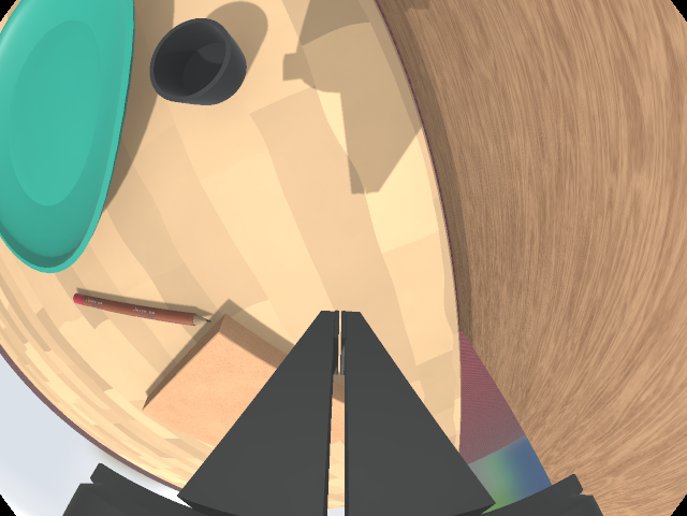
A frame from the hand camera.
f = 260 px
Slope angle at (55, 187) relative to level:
0 degrees
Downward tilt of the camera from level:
62 degrees
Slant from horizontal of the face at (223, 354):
0 degrees
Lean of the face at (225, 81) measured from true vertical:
0 degrees
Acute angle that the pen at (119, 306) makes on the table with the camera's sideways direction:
8 degrees
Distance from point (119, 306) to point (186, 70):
17.7 centimetres
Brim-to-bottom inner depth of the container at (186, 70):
3.0 centimetres
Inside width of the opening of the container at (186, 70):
3.6 centimetres
